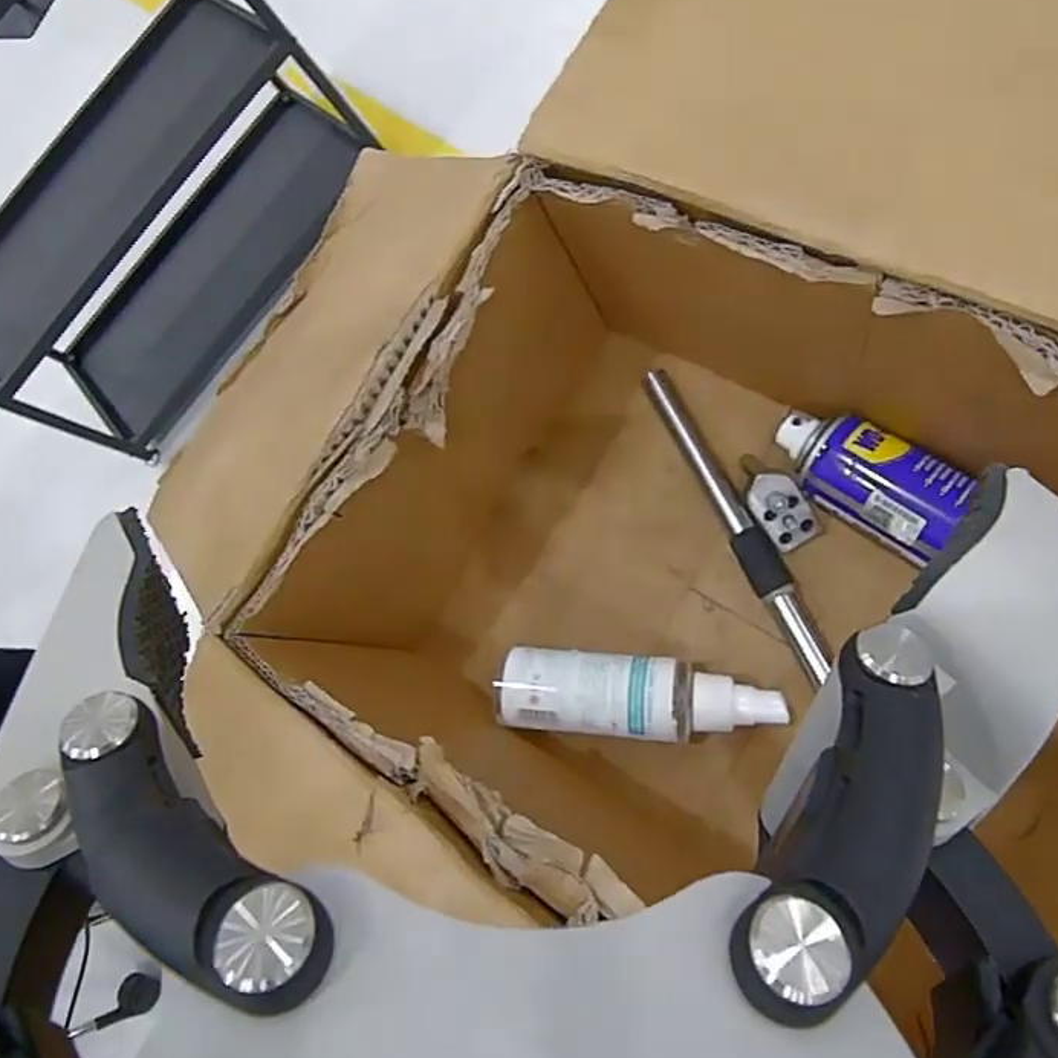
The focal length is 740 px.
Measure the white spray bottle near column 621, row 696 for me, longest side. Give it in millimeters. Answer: 138 mm
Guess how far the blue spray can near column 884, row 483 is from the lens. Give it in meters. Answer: 0.323 m
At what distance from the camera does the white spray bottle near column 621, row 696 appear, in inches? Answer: 13.4 in
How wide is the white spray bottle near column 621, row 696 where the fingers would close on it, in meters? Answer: 0.039 m
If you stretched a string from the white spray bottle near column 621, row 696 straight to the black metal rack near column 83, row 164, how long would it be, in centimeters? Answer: 135.2 cm
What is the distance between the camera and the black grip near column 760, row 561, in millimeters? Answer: 353 mm
